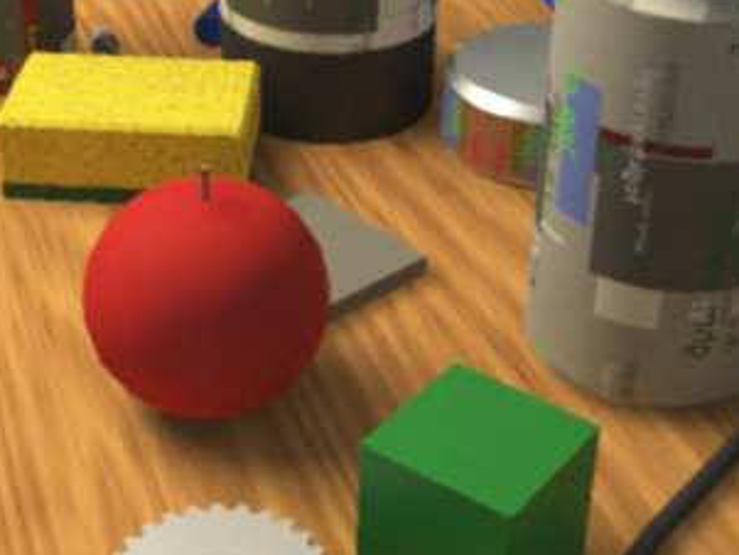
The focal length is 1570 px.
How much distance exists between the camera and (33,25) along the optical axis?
0.621 metres

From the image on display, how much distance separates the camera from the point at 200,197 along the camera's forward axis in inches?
17.60

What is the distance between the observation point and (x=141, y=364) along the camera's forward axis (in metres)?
0.439

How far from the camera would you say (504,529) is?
1.240 ft

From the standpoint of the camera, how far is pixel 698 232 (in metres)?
0.442

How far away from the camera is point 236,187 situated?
455 millimetres

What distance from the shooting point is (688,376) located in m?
0.470

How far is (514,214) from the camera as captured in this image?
57.6cm

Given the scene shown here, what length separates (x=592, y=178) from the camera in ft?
1.463
